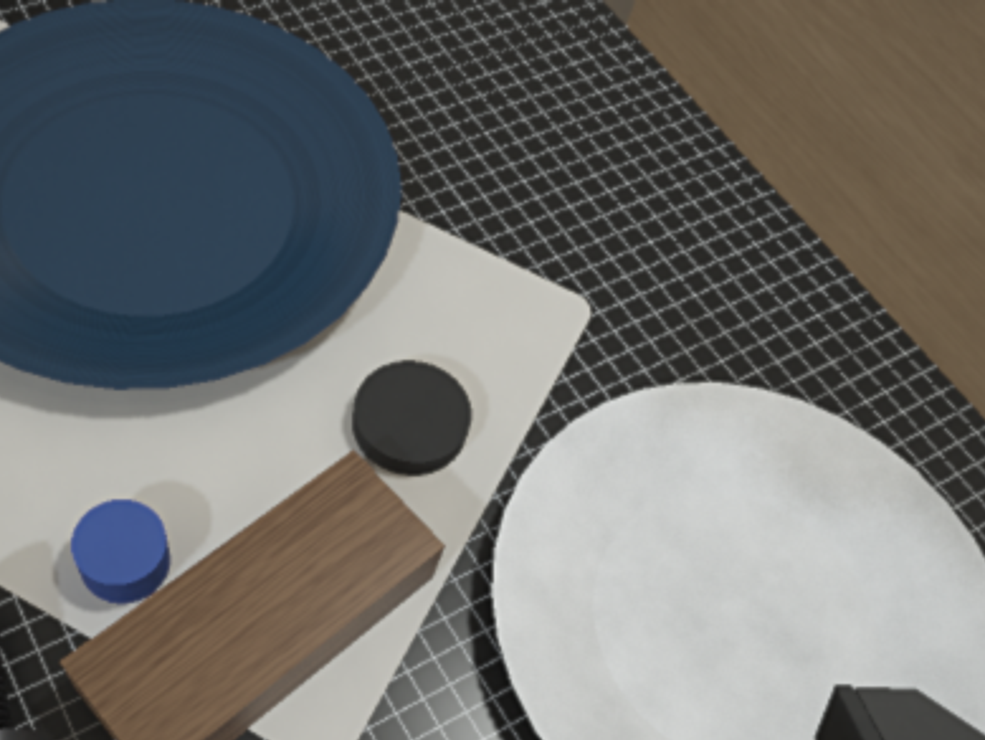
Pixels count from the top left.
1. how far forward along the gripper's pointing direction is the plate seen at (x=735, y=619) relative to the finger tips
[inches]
about 8.8 in
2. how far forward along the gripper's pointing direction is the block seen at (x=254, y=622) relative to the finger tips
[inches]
about 7.5 in
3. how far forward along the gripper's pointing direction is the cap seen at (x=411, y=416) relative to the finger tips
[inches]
about 11.4 in
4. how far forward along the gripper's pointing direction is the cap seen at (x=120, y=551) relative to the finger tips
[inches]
about 8.7 in
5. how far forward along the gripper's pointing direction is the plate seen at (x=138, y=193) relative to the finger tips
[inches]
about 15.7 in
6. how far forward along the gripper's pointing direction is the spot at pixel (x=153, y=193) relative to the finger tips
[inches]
about 15.7 in
